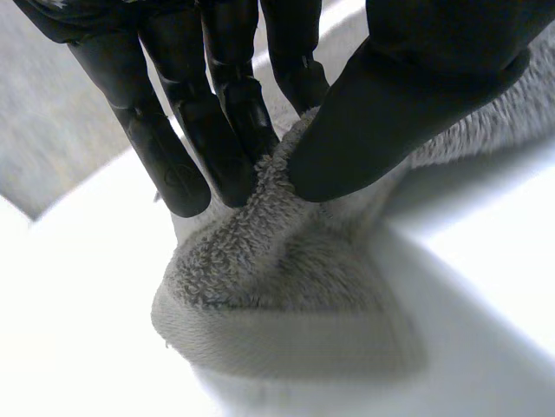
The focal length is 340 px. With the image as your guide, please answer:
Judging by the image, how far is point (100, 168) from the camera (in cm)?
60.1

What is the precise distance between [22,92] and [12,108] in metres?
0.03

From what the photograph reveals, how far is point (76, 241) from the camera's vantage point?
387mm

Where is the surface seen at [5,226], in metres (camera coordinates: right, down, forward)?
(-0.412, 0.022, 0.509)

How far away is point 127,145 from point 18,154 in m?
0.17

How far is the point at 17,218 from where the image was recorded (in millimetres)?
546

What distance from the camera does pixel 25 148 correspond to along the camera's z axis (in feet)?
1.81

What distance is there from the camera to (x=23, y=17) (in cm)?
49.1

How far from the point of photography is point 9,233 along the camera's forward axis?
50.6 centimetres

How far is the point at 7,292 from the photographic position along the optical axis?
1.252 feet

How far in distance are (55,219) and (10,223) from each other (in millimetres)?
75

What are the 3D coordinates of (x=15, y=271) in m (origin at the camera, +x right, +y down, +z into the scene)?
(-0.332, 0.076, 0.425)

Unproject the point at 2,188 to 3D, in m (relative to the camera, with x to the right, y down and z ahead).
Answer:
(-0.460, -0.037, 0.562)

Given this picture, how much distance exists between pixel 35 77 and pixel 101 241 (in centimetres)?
35.1

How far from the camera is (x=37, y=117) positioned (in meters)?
0.54

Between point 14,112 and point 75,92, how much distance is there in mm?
95

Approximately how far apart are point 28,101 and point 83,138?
9.1cm

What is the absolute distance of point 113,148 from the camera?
0.60m
